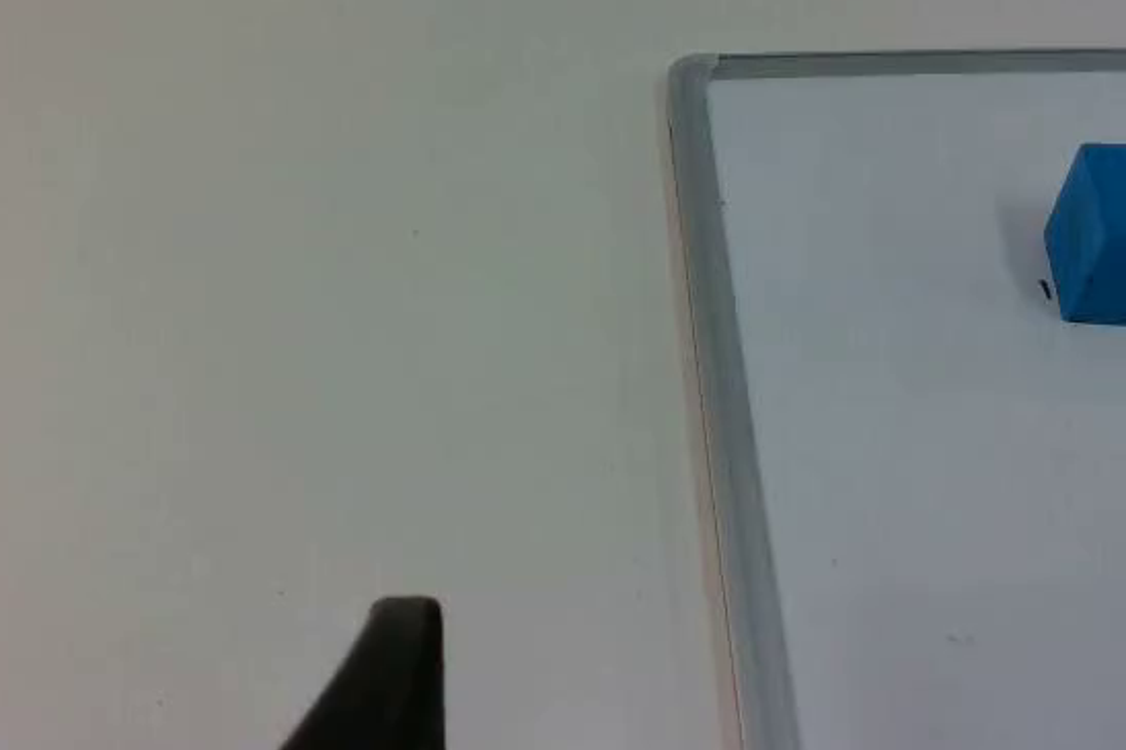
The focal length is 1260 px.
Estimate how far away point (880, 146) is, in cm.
55.1
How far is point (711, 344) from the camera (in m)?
0.482
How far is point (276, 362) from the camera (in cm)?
48.1
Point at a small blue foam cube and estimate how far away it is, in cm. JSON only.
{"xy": [1090, 235], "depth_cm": 45.8}
